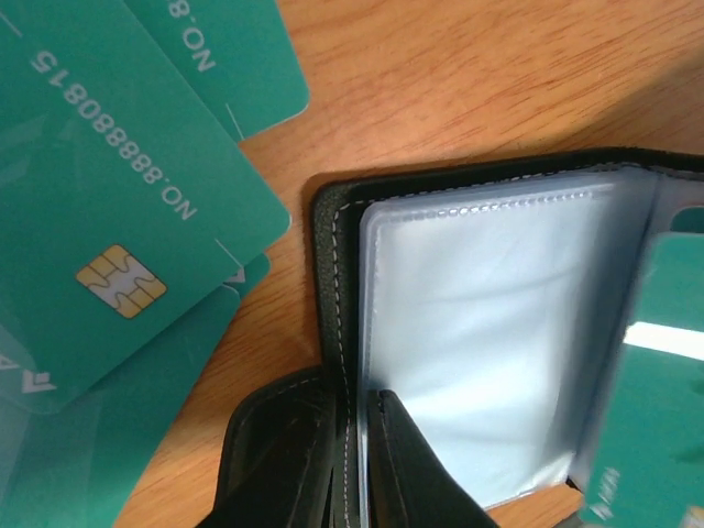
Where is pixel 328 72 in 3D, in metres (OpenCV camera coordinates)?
(-0.003, -0.030, 0.069)

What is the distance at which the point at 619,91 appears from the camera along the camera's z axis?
0.092 m

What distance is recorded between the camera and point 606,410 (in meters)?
0.103

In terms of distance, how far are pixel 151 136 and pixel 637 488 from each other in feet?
0.442

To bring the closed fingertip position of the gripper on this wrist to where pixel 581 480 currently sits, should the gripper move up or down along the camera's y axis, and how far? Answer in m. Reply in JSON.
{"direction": "down", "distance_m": 0.028}

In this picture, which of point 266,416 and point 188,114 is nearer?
point 188,114

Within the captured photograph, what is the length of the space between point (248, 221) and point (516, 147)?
5.7cm

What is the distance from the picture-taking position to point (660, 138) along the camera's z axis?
10.2 cm

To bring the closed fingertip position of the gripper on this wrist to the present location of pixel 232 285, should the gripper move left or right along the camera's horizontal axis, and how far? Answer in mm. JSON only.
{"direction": "left", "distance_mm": 22}

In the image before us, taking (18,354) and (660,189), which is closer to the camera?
(18,354)

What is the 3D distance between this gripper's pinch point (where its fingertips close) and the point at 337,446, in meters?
0.009

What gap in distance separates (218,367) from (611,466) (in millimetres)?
100

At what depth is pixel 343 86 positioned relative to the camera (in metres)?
0.071

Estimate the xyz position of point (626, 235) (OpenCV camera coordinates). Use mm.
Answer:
(59, -5, 90)

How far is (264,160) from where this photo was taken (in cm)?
7.2

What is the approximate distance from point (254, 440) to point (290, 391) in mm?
12

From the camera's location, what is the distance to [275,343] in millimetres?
88

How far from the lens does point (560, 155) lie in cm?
8.9

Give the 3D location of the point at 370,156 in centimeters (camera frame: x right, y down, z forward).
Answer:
(0.4, -1.9, 7.8)

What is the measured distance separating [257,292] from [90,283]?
1.09 inches

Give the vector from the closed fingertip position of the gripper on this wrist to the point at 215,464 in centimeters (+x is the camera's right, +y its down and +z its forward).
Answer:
(-3.1, 1.2, 0.1)

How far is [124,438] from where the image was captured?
82 mm

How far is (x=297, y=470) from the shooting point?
0.199 feet

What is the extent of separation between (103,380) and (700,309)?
0.114 metres

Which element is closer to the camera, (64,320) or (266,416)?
(64,320)
